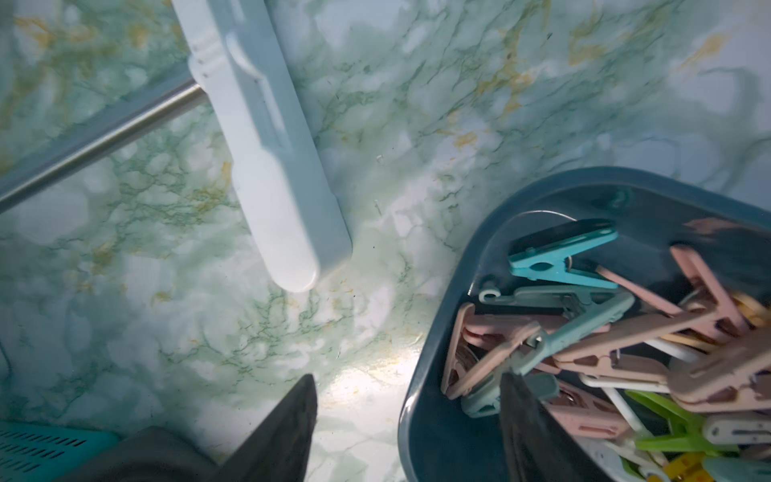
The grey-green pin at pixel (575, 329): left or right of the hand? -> Right
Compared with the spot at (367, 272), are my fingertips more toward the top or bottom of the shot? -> Bottom
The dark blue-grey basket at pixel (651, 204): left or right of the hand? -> Right
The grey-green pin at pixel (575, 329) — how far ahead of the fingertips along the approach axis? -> ~39 mm
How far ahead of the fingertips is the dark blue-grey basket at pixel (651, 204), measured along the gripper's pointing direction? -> ~47 mm
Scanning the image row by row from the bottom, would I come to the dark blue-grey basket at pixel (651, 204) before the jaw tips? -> No
